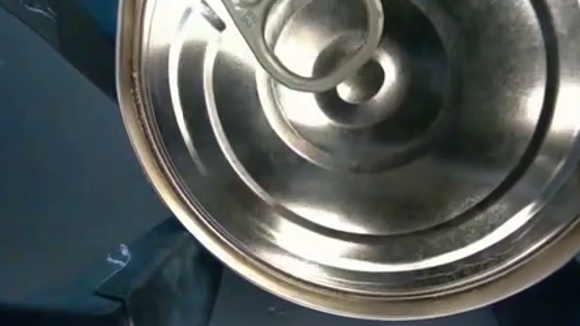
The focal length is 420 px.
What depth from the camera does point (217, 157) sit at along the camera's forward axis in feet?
0.28

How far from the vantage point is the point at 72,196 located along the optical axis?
0.14m

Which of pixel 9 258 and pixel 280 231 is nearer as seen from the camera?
pixel 280 231

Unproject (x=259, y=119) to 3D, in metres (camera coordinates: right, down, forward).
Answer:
(-0.006, -0.009, 0.087)

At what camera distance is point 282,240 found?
7.9 centimetres

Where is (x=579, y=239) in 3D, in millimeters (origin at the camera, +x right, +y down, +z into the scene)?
(47, 12, 66)

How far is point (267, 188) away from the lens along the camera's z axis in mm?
84

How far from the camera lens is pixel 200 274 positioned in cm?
8.6

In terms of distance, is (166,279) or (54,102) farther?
(54,102)

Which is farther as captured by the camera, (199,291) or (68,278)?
(68,278)

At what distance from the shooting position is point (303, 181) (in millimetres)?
84

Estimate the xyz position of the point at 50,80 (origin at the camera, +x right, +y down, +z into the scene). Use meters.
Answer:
(-0.081, -0.028, 0.148)

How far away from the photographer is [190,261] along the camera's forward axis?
0.08 meters

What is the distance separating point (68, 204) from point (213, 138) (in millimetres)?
83

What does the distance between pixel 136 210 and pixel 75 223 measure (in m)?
0.02

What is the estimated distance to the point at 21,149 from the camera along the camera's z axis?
148 millimetres

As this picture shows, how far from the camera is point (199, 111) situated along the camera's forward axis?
84 millimetres

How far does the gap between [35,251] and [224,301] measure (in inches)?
2.57

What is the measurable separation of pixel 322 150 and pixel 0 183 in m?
0.12
